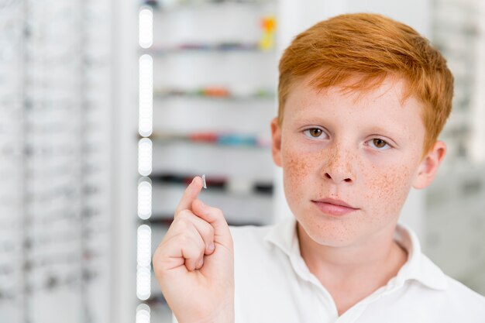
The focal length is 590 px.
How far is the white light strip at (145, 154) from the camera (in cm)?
336.1
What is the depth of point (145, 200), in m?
3.369
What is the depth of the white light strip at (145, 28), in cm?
330.9
